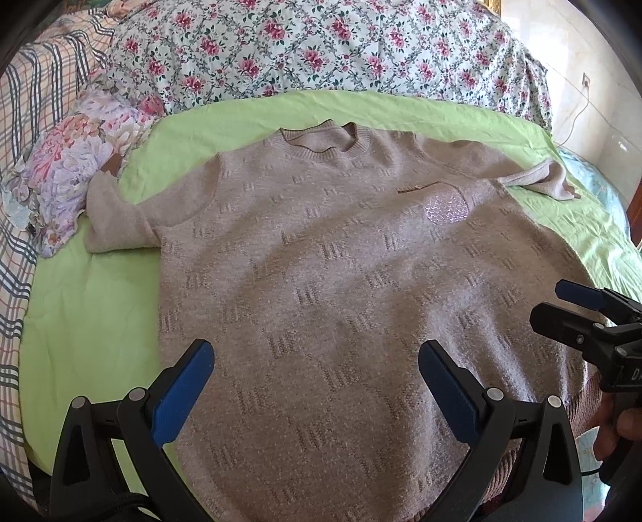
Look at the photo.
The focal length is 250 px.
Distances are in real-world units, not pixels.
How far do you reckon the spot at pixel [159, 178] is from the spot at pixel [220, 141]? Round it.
13cm.
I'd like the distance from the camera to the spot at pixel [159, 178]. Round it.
35cm.
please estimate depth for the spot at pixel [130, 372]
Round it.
17cm.
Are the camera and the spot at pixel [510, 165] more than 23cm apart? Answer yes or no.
Yes.
